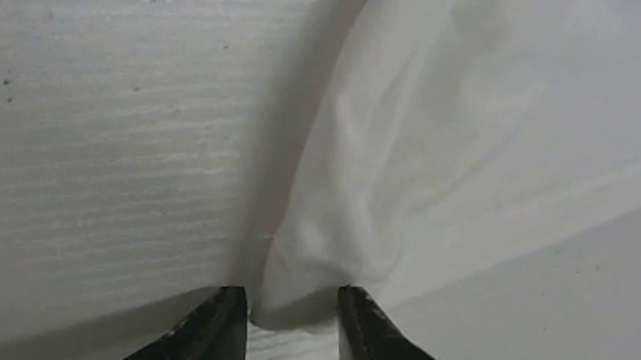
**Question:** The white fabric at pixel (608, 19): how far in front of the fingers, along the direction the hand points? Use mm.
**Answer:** 95 millimetres

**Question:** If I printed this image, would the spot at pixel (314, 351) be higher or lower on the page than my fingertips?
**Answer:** Lower

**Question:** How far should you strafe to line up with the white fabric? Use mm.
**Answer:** Right 97 millimetres

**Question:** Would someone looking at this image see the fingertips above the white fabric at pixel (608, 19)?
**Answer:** No

